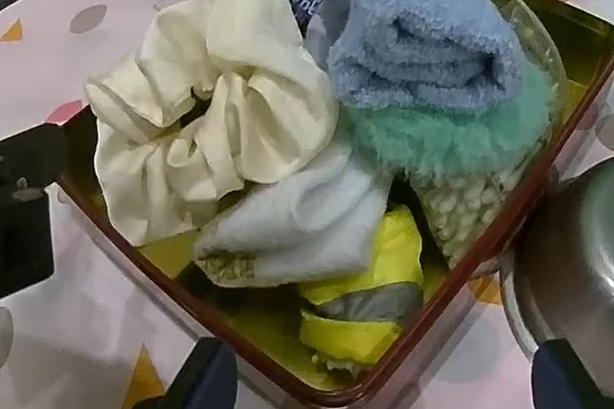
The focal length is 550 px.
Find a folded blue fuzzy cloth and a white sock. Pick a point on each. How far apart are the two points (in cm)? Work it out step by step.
Folded blue fuzzy cloth: at (409, 35), depth ≈ 15.6 cm
White sock: at (302, 227), depth ≈ 16.4 cm
Difference across the image ≈ 6.5 cm
Depth difference = 16.4 - 15.6 = 0.8 cm
Distance = √(difference across the image² + depth difference²) = √(6.5² + 0.8²) = 6.5 cm
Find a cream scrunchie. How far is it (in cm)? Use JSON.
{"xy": [214, 115], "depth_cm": 17.3}
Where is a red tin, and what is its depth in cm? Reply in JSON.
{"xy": [395, 381], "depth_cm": 16.1}
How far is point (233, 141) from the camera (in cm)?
17.2
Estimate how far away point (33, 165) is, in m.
0.132
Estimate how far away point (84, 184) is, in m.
0.235
